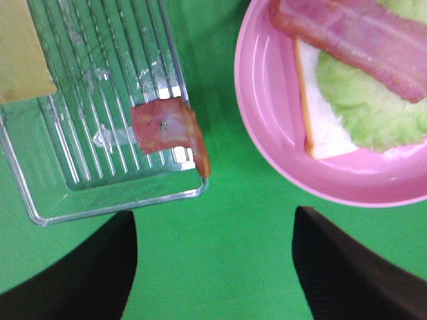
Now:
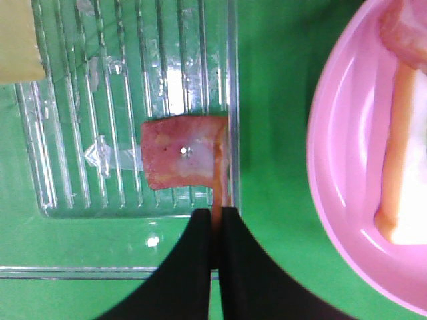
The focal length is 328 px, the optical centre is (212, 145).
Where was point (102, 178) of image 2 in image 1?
[108, 154]
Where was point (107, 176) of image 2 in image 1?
[111, 152]
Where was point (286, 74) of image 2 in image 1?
[220, 58]
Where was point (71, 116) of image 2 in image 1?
[79, 114]
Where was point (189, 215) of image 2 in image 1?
[175, 170]
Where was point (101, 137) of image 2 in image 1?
[102, 125]
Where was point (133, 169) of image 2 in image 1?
[129, 144]
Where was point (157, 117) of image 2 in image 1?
[139, 104]
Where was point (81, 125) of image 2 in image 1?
[86, 119]
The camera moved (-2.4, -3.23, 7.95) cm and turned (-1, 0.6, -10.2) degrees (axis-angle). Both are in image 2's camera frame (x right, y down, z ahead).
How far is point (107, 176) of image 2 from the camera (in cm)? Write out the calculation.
In image 1: (111, 152)
Lens distortion: small
Corrected for the turn = (111, 152) rotated by (1, -0.6, 10.2) degrees = (108, 128)
Disparity in y = 128 - 176 = -48 px
Pixels from centre = 128 - 145 = -17 px
Depth = (focal length × move down - pixels from centre × move ahead) / disparity = (328 × (-3.23) - (-17) × 7.95) / (-48) = (-1059.44 - (-135.15)) / (-48) = -924.29 / (-48) = 19.3 cm
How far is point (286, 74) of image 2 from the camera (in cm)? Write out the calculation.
In image 1: (220, 58)
Lens distortion: small
Corrected for the turn = (220, 58) rotated by (1, -0.6, 10.2) degrees = (232, 54)
Disparity in x = 232 - 286 = -54 px
Pixels from centre = 232 - 212 = 20 px
Depth = (focal length × move right - pixels from centre × move ahead) / disparity = (328 × (-2.4) - 20 × 7.95) / (-54) = (-787.2 - 159) / (-54) = -946.2 / (-54) = 17.5 cm
